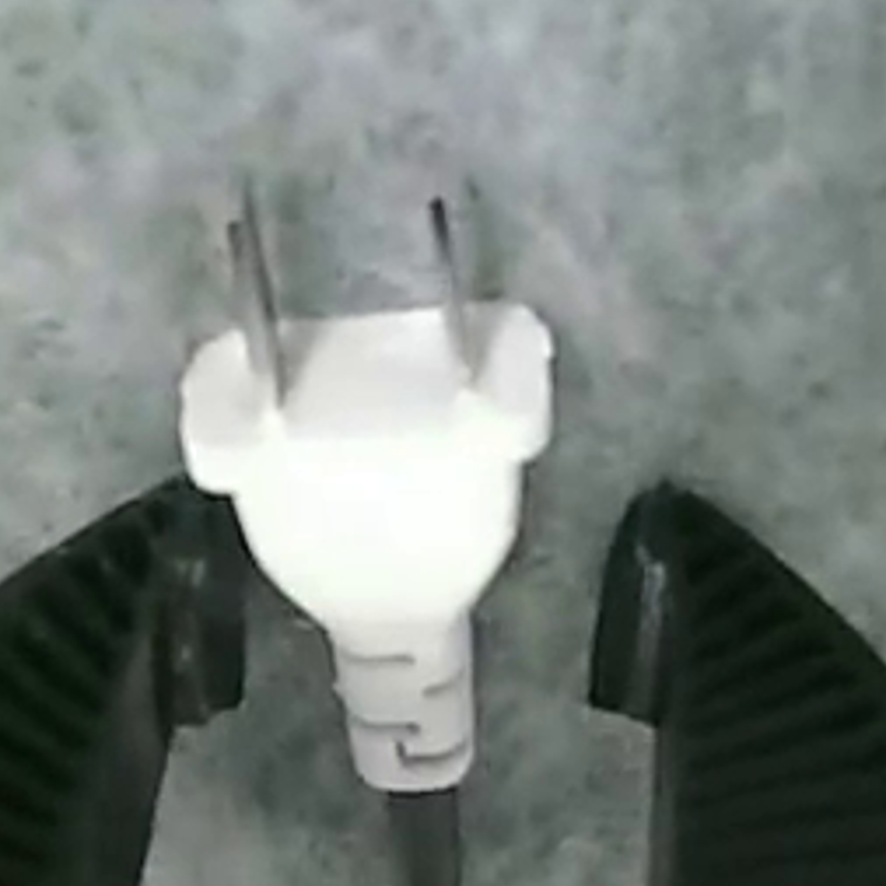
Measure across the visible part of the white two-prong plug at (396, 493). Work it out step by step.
Actual size ≈ 2.3 cm
Edges: (183, 442), (517, 522)
Apparent size = √((517 - 183)² + (522 - 442)²) = 343 px
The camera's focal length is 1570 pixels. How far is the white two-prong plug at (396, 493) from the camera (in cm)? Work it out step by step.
Distance from the camera = focal length × actual size / apparent size = 1570 × 2.3 / 343 = 10.5 cm
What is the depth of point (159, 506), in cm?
11.1
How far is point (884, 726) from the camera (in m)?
0.096
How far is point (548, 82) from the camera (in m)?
0.102
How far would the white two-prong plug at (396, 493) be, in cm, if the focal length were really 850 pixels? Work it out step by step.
Distance from the camera = focal length × actual size / apparent size = 850 × 2.3 / 343 = 5.7 cm
